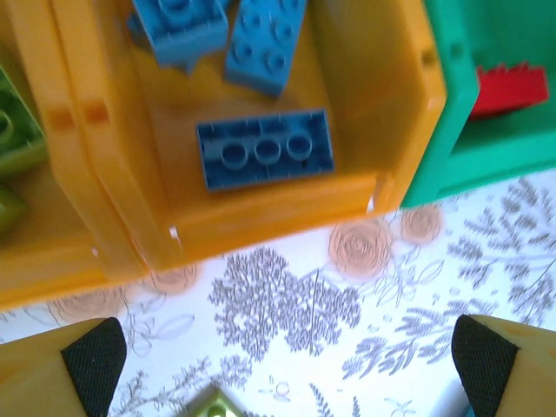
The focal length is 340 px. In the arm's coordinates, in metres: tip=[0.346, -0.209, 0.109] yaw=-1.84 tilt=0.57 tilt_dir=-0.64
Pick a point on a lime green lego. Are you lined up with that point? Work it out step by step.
Lime green lego: pixel (12, 208)
Where the gripper would land: (248, 284)
Offset right in the image ≈ -0.103 m
Offset up in the image ≈ 0.040 m
Image right, in the arm's axes = (cos(yaw), sin(yaw)) = (cos(-1.84), sin(-1.84)) = (-0.266, -0.964)
Image up, in the arm's axes = (-sin(yaw), cos(yaw)) = (0.964, -0.266)
Move = offset right × image right + offset up × image up = -0.103 × (-0.266, -0.964) + 0.040 × (0.964, -0.266) = (0.066, 0.089) m
New position = tip + move = (0.346, -0.209) + (0.066, 0.089) = (0.412, -0.120) m
Distance to move = √(0.066² + 0.089²) = 0.111 m
Lined up (within 0.02 m)? 0.111 ≥ 0.02, so no
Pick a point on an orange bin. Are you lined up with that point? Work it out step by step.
Orange bin: pixel (367, 64)
Where the gripper would land: (248, 284)
Offset right in the image ≈ 0.046 m
Offset up in the image ≈ 0.100 m
Image right, in the arm's axes = (cos(yaw), sin(yaw)) = (cos(-1.84), sin(-1.84)) = (-0.266, -0.964)
Image up, in the arm's axes = (-sin(yaw), cos(yaw)) = (0.964, -0.266)
Move = offset right × image right + offset up × image up = 0.046 × (-0.266, -0.964) + 0.100 × (0.964, -0.266) = (0.084, -0.071) m
New position = tip + move = (0.346, -0.209) + (0.084, -0.071) = (0.430, -0.280) m
Distance to move = √(0.084² + (-0.071)²) = 0.110 m
Lined up (within 0.02 m)? 0.110 ≥ 0.02, so no
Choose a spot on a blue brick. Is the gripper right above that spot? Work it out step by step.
Blue brick: pixel (249, 151)
Where the gripper would land: (248, 284)
Offset right in the image ≈ -0.002 m
Offset up in the image ≈ 0.067 m
Image right, in the arm's axes = (cos(yaw), sin(yaw)) = (cos(-1.84), sin(-1.84)) = (-0.266, -0.964)
Image up, in the arm's axes = (-sin(yaw), cos(yaw)) = (0.964, -0.266)
Move = offset right × image right + offset up × image up = -0.002 × (-0.266, -0.964) + 0.067 × (0.964, -0.266) = (0.065, -0.016) m
New position = tip + move = (0.346, -0.209) + (0.065, -0.016) = (0.411, -0.225) m
Distance to move = √(0.065² + (-0.016)²) = 0.067 m
Lined up (within 0.02 m)? 0.067 ≥ 0.02, so no
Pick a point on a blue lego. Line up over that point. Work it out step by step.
Blue lego: pixel (265, 35)
Where the gripper would land: (248, 284)
Offset right in the image ≈ 0.006 m
Offset up in the image ≈ 0.124 m
Image right, in the arm's axes = (cos(yaw), sin(yaw)) = (cos(-1.84), sin(-1.84)) = (-0.266, -0.964)
Image up, in the arm's axes = (-sin(yaw), cos(yaw)) = (0.964, -0.266)
Move = offset right × image right + offset up × image up = 0.006 × (-0.266, -0.964) + 0.124 × (0.964, -0.266) = (0.118, -0.039) m
New position = tip + move = (0.346, -0.209) + (0.118, -0.039) = (0.464, -0.248) m
Distance to move = √(0.118² + (-0.039)²) = 0.124 m
Lined up already (within 0.02 m)? 0.124 ≥ 0.02, so no
